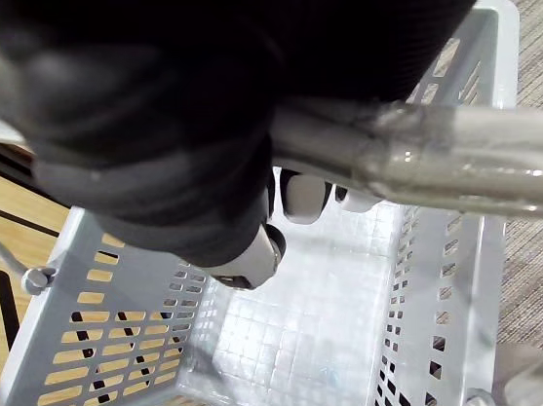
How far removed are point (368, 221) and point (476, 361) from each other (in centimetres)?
22.7

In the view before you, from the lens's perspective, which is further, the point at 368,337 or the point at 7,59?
the point at 368,337

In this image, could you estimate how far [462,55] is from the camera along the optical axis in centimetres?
19.9

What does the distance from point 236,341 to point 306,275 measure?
0.12 meters

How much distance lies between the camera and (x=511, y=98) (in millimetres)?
161

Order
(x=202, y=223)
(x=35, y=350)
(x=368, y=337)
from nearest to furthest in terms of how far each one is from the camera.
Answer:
(x=202, y=223) < (x=35, y=350) < (x=368, y=337)

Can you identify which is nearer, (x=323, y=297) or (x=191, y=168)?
(x=191, y=168)

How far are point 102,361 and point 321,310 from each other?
22.4 centimetres

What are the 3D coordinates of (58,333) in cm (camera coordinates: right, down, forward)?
(-14.9, 9.1, 19.3)

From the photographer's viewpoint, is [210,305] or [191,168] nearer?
[191,168]

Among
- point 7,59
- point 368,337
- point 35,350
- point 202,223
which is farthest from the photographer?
point 368,337

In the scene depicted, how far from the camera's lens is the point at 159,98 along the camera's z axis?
4.4 centimetres

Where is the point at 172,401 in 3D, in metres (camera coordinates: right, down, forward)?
(-0.106, 0.212, 0.297)

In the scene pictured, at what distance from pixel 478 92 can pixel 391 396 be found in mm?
231

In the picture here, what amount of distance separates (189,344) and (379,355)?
21.6 centimetres

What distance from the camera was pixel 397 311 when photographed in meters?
0.28

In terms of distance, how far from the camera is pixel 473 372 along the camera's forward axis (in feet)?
0.43

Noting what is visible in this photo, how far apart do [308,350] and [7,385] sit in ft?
0.87

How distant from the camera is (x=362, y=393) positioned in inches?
11.85

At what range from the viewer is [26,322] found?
0.18 meters

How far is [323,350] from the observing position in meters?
0.32

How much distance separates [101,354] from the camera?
234 mm

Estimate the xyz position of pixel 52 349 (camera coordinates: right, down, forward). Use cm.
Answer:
(-15.2, 10.1, 19.0)
